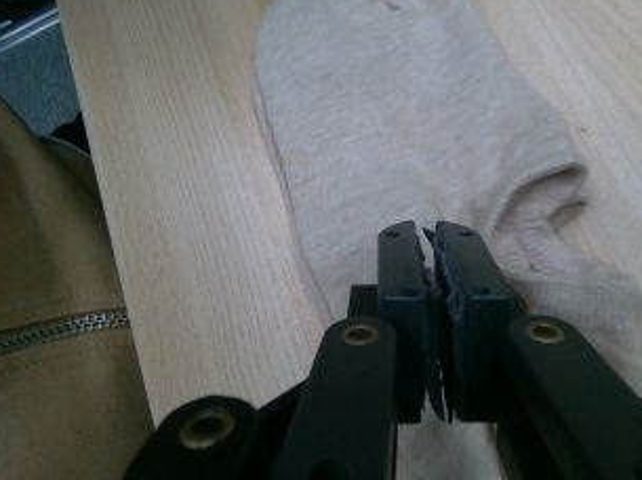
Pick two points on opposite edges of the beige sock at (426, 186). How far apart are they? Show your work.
Real size ≈ 8.4 cm
Opposite edges: (297, 229), (567, 140)
Size in the image = √((567 − 297)² + (229 − 140)²) = 284 px
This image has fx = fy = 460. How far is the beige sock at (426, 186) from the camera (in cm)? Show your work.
Distance from the camera = focal length × real size ÷ size in the image = 460 × 8.4 ÷ 284 = 13.6 cm
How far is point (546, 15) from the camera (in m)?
0.15
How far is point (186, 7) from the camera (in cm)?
18.4
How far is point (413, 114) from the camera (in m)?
0.15
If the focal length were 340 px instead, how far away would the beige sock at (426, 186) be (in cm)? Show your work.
Distance from the camera = focal length × real size ÷ size in the image = 340 × 8.4 ÷ 284 = 10.1 cm
